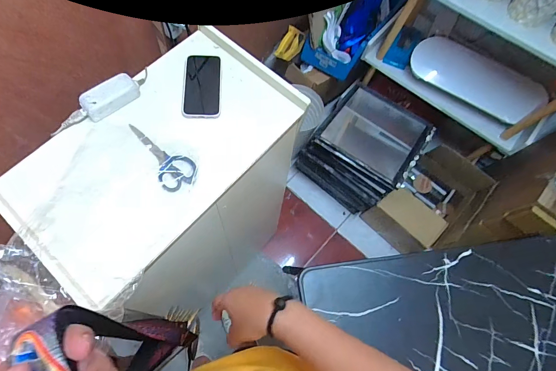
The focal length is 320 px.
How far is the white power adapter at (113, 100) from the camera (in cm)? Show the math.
Edge pixels: (83, 111), (136, 81)
Physical span ≈ 11.3 cm
Apparent span = √((136 - 83)² + (111 - 81)²) = 61 px
Distance from the camera = focal length · physical span / apparent span = 320 · 11.3 / 61 = 59.3 cm
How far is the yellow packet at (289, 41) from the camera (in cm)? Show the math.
Edge pixels: (299, 30), (281, 59)
Physical span ≈ 13.2 cm
Apparent span = √((299 - 281)² + (59 - 30)²) = 34 px
Distance from the camera = focal length · physical span / apparent span = 320 · 13.2 / 34 = 124.2 cm
